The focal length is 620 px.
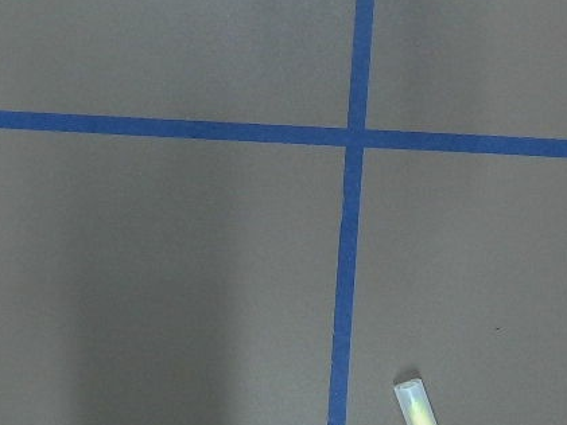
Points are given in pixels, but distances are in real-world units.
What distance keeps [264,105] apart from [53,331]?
176mm

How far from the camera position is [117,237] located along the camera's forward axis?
1.151 ft

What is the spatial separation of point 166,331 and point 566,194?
23.6 cm

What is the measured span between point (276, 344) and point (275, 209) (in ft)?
0.252

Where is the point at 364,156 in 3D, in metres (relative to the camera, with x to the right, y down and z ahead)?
(0.045, -0.031, 0.350)

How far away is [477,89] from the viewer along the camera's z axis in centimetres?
35.0

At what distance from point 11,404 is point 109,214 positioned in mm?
124

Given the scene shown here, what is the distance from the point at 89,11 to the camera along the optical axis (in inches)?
13.96

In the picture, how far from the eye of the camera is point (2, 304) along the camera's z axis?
1.150 ft

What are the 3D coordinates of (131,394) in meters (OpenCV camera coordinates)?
(-0.087, 0.104, 0.348)

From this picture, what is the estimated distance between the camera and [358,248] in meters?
0.348

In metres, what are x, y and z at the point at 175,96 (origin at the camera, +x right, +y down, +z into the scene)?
(-0.061, -0.065, 0.352)

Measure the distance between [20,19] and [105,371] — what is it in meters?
0.206

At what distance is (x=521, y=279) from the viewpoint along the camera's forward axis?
0.346 meters

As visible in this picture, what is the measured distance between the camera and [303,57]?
13.85 inches

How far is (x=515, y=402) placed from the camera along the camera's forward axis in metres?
0.344

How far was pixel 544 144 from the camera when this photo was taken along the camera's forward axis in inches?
13.68

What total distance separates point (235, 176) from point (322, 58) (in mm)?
82
